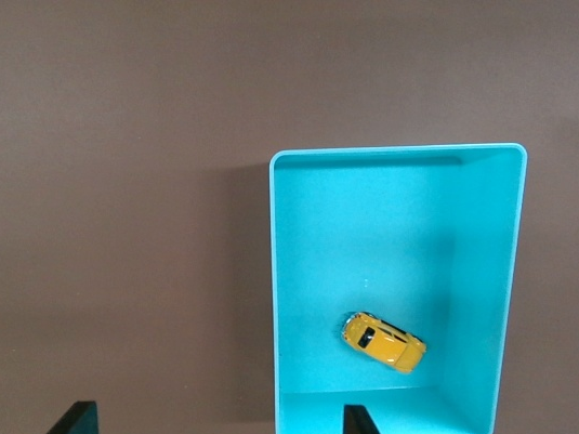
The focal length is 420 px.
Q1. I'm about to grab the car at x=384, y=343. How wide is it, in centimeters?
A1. 4.5 centimeters

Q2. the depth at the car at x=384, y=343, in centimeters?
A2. 49.6 centimeters

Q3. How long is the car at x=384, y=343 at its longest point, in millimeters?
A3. 99 millimeters

